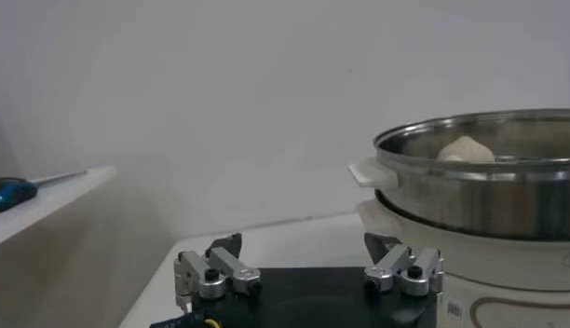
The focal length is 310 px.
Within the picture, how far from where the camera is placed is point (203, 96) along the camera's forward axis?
2.129ft

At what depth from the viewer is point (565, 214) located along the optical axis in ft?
0.821

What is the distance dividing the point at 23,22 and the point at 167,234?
1.688 feet

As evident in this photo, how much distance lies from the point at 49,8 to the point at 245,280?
717 mm

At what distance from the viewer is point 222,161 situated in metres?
0.685

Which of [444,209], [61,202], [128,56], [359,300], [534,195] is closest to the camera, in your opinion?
[359,300]

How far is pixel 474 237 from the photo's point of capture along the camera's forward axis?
28.1 centimetres

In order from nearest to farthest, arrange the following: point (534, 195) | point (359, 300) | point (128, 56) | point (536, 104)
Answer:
point (359, 300) < point (534, 195) < point (128, 56) < point (536, 104)

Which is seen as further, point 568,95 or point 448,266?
point 568,95

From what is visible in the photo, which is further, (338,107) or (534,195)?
(338,107)

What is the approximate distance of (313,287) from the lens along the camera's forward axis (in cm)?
16.3

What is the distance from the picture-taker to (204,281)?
0.162 m

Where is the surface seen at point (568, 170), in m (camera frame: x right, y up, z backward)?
(0.228, -0.005, -0.241)

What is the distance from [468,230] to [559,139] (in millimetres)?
274

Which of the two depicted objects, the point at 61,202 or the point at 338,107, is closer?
the point at 61,202

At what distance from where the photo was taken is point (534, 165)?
0.249m

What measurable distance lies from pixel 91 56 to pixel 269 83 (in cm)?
36.5

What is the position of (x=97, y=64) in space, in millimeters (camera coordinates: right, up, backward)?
(-384, 203, -626)

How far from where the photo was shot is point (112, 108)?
648 mm

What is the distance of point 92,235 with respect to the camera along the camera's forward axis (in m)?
0.717

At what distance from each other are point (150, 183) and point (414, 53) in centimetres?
64.2

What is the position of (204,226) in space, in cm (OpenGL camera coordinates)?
(-19.0, -14.8, -72.1)

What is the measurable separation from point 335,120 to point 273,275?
533 mm
